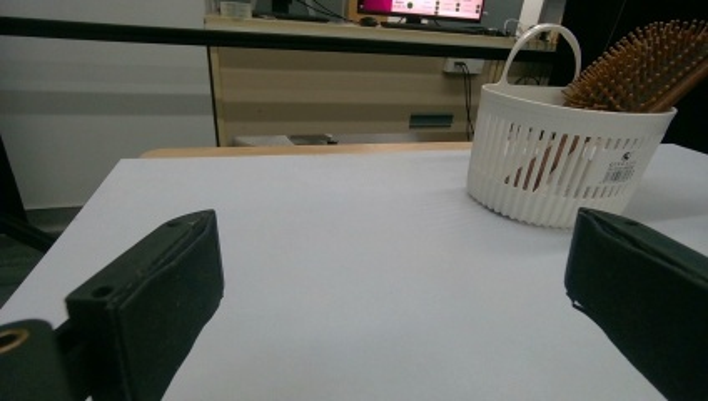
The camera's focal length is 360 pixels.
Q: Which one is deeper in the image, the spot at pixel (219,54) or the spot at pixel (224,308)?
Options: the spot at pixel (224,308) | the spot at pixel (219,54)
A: the spot at pixel (219,54)
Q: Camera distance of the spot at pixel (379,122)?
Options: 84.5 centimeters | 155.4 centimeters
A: 155.4 centimeters
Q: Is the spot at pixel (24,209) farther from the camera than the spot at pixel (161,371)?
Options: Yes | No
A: Yes
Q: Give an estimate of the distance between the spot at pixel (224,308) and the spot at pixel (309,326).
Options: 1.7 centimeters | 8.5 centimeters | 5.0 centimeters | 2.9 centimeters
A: 5.0 centimeters
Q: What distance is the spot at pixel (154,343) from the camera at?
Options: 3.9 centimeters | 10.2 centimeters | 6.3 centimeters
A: 6.3 centimeters
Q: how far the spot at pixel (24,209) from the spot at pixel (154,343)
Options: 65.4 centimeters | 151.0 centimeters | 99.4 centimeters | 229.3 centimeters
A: 151.0 centimeters
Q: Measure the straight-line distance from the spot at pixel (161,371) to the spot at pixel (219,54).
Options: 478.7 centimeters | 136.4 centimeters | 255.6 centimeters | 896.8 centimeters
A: 136.4 centimeters
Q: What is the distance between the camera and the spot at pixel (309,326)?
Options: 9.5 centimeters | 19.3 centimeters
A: 19.3 centimeters
